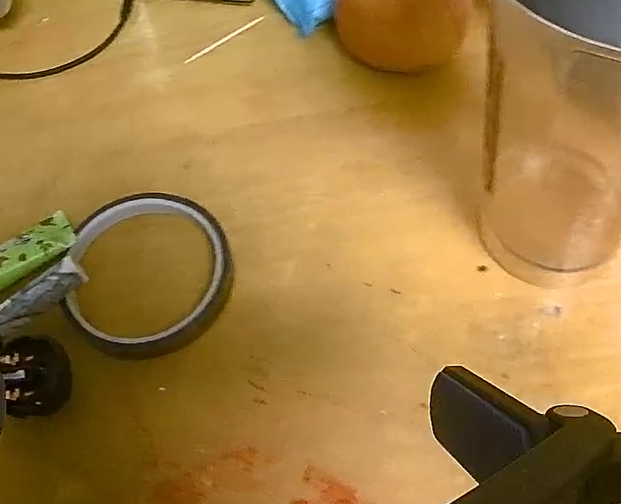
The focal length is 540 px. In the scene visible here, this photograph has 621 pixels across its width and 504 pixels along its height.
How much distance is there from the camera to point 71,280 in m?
0.211

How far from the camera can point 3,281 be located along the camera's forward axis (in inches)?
8.41

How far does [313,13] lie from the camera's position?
266mm

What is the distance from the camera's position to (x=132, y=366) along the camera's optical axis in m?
0.209

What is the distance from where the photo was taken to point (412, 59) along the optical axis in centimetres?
24.4

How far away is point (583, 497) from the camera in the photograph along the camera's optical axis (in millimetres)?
81

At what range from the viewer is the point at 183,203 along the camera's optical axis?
0.231m

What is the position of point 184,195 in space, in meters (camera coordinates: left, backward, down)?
(0.056, -0.238, -0.025)

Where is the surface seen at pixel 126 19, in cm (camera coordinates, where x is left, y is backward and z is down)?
(10.7, -28.6, -13.6)

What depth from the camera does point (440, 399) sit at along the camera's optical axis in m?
0.123

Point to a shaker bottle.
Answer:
(603,42)
